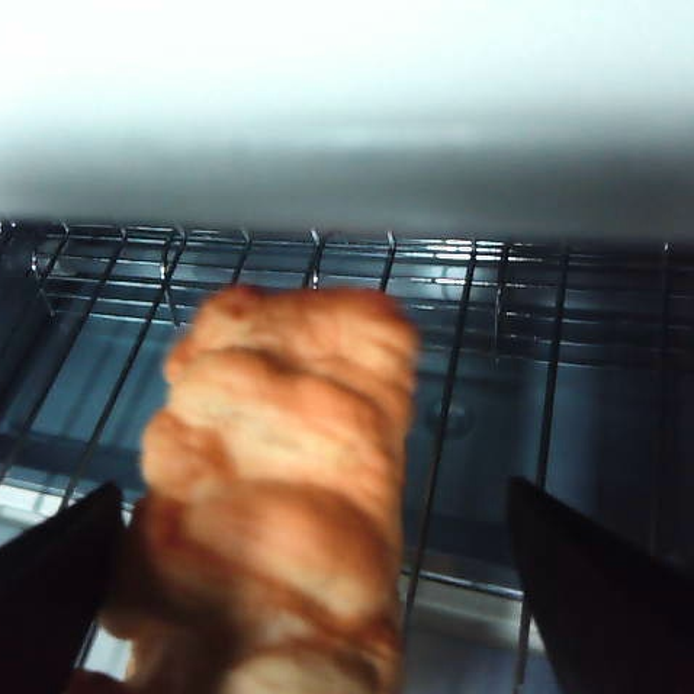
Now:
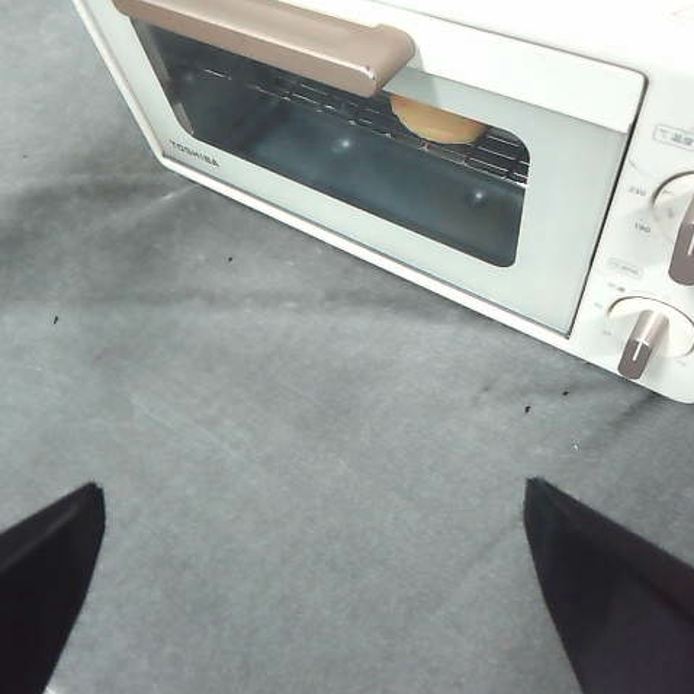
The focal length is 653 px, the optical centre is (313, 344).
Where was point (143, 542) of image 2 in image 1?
out of view
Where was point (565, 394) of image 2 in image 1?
out of view
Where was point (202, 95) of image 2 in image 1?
out of view
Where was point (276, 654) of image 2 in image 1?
out of view
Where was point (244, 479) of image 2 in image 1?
out of view
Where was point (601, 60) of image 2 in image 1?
out of view
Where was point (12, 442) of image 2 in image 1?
out of view
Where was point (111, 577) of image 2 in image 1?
out of view
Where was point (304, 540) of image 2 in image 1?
out of view
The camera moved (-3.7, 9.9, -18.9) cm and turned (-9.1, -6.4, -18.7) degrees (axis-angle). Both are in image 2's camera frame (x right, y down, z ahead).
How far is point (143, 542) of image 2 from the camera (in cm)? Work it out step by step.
Match in image 1: out of view, so can't triangulate
Depth ≈ 36.0 cm
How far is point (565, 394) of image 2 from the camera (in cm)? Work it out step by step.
Match in image 1: out of view, so can't triangulate
Depth ≈ 36.0 cm
